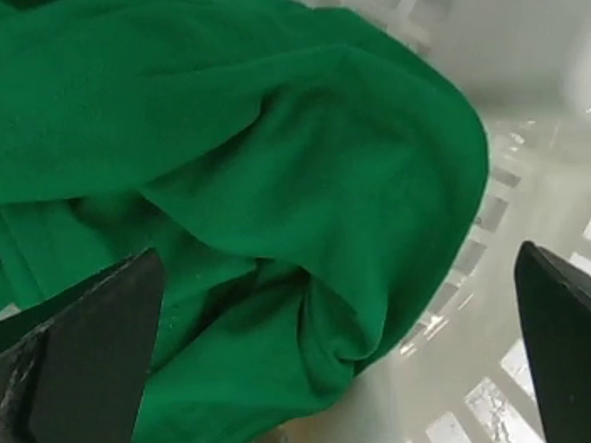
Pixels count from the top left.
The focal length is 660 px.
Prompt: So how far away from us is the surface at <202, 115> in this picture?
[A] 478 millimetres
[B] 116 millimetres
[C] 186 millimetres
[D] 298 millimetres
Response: C

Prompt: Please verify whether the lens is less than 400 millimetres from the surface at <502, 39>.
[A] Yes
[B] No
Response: A

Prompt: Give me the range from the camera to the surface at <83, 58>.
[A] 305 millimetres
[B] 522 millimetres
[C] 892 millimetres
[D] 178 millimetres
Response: D

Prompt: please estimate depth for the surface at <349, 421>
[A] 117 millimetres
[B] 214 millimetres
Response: B

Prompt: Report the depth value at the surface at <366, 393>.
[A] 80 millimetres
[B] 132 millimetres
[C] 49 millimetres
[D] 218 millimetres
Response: D

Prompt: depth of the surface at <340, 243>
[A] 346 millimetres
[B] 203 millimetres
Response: B

